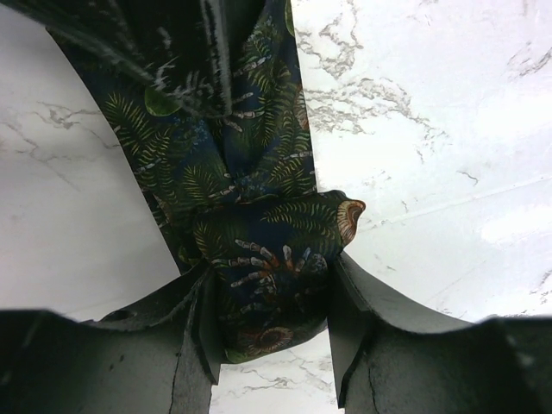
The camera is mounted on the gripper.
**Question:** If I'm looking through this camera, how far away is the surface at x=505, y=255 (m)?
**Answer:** about 0.191m

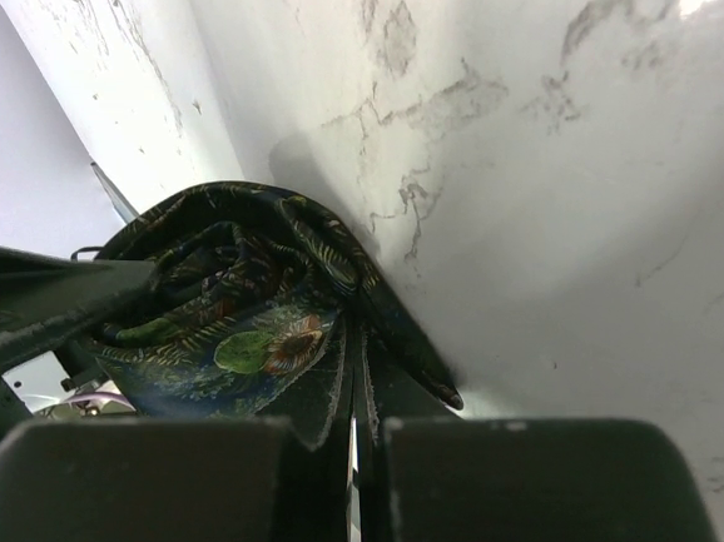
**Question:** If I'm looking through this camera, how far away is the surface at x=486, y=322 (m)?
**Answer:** about 0.098m

